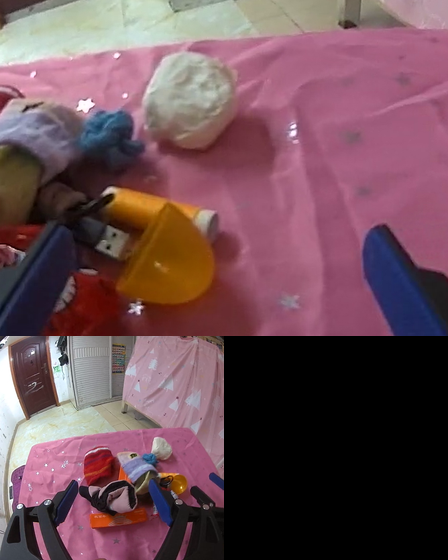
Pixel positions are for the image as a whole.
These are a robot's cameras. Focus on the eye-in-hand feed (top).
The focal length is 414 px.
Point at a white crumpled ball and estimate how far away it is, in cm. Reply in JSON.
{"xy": [190, 100], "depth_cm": 21.7}
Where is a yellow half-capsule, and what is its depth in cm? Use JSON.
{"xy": [167, 263], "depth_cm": 15.0}
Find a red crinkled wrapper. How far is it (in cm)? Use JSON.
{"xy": [77, 323], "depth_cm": 13.2}
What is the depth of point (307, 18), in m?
1.88
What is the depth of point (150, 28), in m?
2.04
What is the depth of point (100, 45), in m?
1.99
